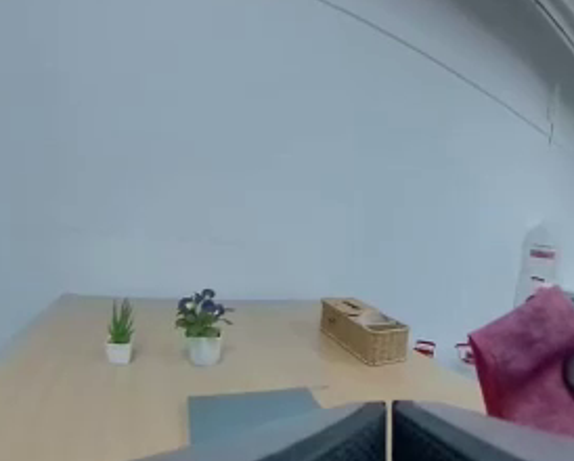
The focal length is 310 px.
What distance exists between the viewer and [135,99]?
117.4 centimetres

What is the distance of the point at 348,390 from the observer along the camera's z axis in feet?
1.943

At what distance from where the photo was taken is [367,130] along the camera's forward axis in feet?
4.914

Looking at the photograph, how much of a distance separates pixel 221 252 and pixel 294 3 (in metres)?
1.181

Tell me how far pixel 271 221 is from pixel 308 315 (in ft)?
1.438

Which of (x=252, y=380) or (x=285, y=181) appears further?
(x=285, y=181)

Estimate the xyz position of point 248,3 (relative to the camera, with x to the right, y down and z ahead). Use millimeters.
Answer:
(-219, -999, 1276)

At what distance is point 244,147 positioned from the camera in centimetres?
131.7

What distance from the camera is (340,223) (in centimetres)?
146.8

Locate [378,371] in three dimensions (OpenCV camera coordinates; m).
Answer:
(0.201, 0.336, 0.679)

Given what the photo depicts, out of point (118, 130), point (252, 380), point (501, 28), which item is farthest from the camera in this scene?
point (501, 28)

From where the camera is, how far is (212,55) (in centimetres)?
125.2

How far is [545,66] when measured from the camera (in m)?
2.040

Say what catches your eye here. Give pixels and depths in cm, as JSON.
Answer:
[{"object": "notebook", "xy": [246, 415], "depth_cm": 48.0}, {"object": "cloth", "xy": [537, 363], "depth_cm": 14.5}]

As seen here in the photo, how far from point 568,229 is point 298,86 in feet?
9.145

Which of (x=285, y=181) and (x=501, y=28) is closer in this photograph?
(x=285, y=181)

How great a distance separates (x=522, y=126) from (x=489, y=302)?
141.3 cm

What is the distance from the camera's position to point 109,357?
62.4 centimetres
